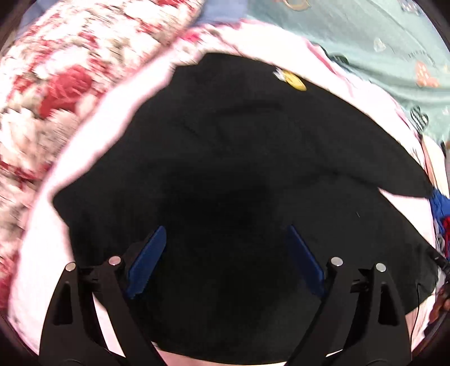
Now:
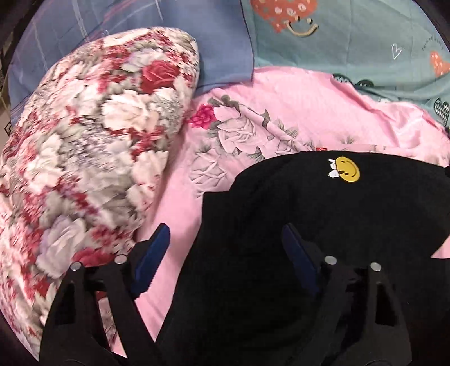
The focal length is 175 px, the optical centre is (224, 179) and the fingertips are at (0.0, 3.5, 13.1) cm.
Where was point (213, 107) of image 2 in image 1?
[201, 34]
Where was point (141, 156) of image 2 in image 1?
[140, 34]
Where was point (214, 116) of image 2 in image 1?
[200, 38]
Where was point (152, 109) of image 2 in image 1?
[159, 14]
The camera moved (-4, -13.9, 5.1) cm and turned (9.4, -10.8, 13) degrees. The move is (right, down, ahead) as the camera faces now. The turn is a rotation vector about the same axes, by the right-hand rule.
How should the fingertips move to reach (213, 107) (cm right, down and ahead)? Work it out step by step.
Match in image 1: (201, 34)
Lens distortion: too large to triangulate
Estimated depth ≈ 31.9 cm
Right of the camera ≈ -2.2 cm
Down from the camera ≈ -14.0 cm
Offset = (right, down, depth) - fingertips = (-2.2, -14.0, 31.9) - (0.0, 3.5, 13.1) = (-2.2, -17.5, 18.8) cm
Would closing now pinch that exact spot? no
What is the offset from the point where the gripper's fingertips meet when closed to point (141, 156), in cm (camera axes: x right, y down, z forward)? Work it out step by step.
Match in image 1: (140, 34)
Lens distortion: too large to triangulate
Estimated depth ≈ 19.0 cm
Right of the camera ≈ -9.9 cm
Down from the camera ≈ -2.8 cm
Offset = (right, down, depth) - fingertips = (-9.9, -2.8, 19.0) - (0.0, 3.5, 13.1) = (-9.9, -6.3, 5.9) cm
Would closing now pinch that exact spot? no
